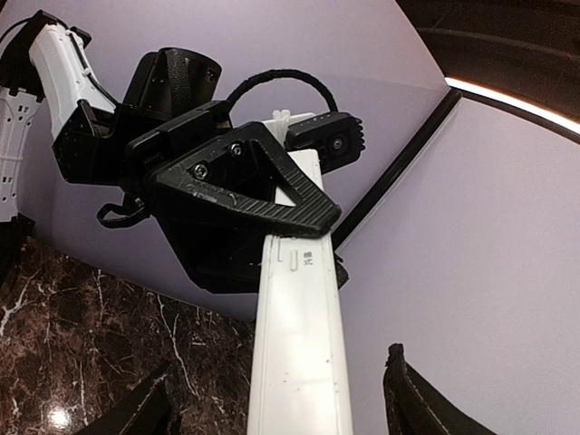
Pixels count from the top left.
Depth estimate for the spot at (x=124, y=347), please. 516 millimetres
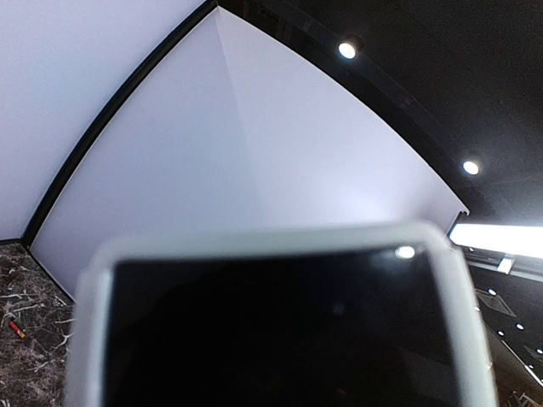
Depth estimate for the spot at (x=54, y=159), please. 648 millimetres
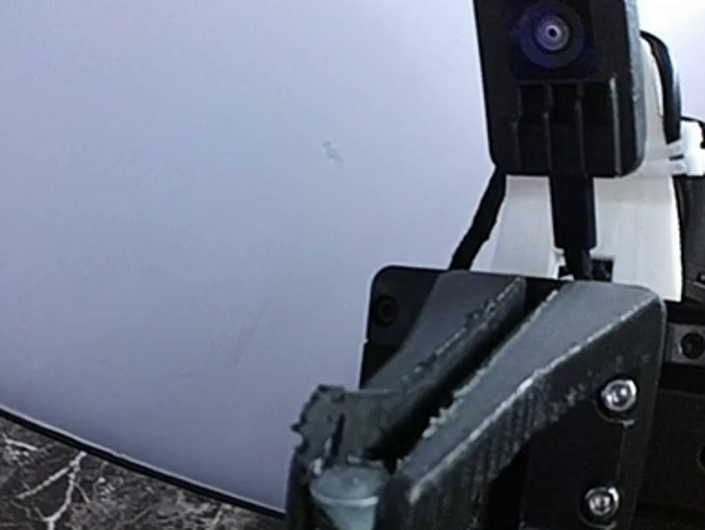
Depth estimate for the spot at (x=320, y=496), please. 69 millimetres
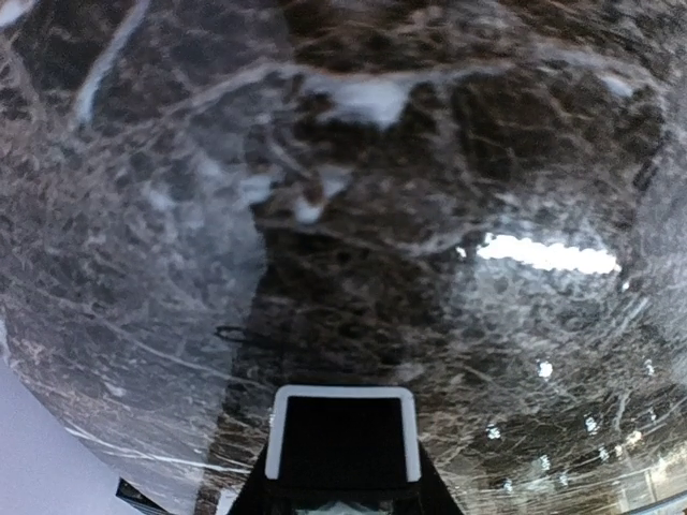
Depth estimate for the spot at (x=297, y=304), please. 60 millimetres
